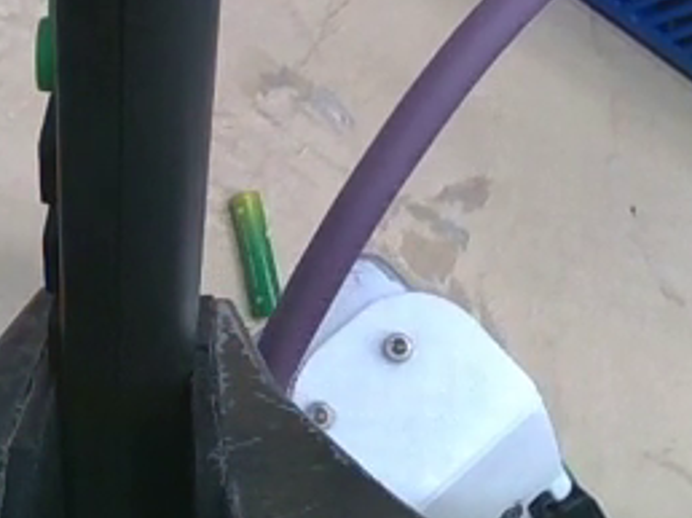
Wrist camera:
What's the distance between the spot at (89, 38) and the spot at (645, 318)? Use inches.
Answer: About 17.7in
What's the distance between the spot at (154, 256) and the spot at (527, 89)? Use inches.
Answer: About 16.1in
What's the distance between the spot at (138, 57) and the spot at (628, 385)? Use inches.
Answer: About 16.9in
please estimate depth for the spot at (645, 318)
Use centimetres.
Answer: About 49.9cm
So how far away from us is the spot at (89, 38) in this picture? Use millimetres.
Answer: About 79mm
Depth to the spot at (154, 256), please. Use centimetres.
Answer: About 9.3cm
